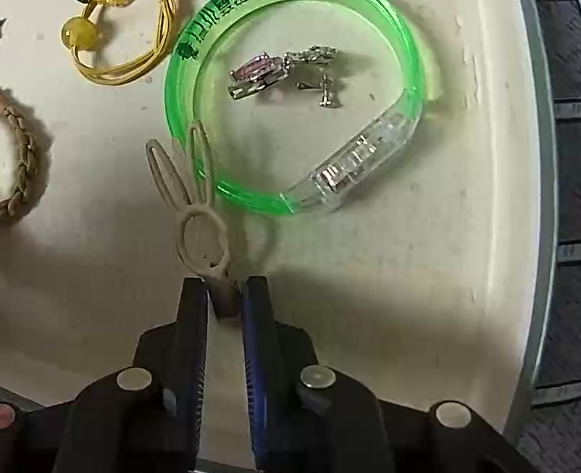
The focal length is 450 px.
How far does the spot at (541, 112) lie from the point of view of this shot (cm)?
9.3 cm

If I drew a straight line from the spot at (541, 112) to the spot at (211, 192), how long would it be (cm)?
9.4 cm

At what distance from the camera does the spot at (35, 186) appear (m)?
0.150 m

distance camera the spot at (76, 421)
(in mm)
63 mm

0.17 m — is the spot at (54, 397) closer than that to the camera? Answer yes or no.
Yes

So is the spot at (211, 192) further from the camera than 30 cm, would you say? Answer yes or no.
No

